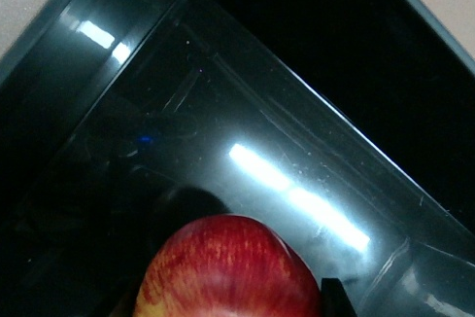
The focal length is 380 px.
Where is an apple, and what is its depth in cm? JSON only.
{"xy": [227, 315], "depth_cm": 12.6}
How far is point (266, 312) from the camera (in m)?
0.13
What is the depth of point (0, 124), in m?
0.11
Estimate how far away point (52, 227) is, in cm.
18.9
